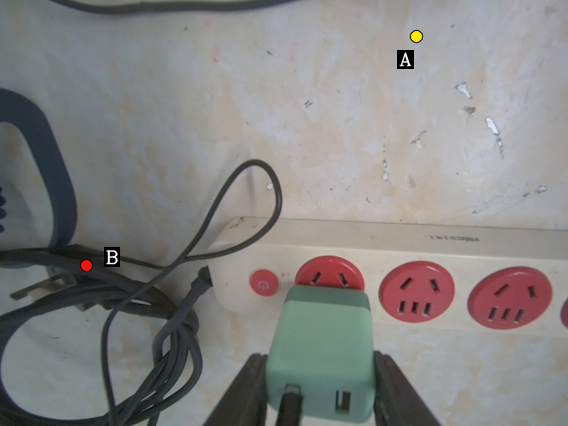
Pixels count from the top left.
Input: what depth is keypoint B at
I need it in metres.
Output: 0.159
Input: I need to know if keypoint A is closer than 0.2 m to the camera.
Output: yes
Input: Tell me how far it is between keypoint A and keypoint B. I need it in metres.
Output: 0.210
